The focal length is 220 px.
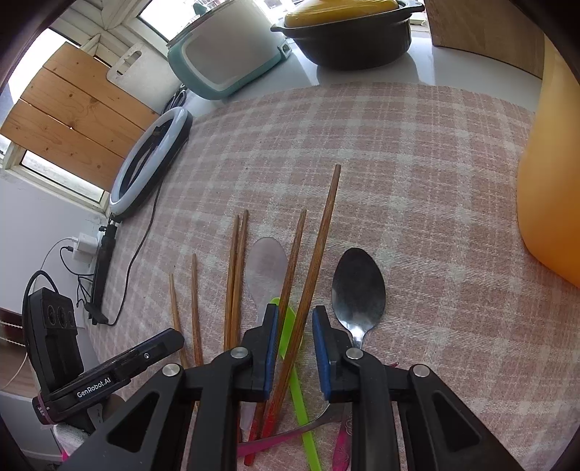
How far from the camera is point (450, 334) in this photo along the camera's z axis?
0.10 metres

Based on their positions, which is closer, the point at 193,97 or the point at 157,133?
the point at 157,133

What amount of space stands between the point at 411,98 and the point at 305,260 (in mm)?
183

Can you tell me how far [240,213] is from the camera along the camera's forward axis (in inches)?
7.82

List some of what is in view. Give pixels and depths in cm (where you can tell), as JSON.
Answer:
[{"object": "yellow tub", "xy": [550, 174]}, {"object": "steel spoon", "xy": [358, 286], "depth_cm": 12.7}, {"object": "green spoon", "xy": [290, 326], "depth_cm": 14.4}]

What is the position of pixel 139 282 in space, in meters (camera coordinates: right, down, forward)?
(-0.216, 0.042, 0.259)

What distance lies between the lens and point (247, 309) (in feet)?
0.55

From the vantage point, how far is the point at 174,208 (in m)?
0.26

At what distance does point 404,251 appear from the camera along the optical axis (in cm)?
12.8

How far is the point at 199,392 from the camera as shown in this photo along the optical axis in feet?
0.20

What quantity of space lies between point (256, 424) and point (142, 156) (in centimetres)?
56.5

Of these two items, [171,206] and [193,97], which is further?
[193,97]

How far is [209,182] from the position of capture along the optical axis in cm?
23.5

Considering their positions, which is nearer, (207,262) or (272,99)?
(207,262)

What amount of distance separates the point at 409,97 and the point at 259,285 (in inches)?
8.66

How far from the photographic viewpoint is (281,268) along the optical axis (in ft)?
0.52

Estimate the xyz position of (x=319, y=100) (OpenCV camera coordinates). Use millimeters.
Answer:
(29, -162, 198)

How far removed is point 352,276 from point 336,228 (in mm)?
40
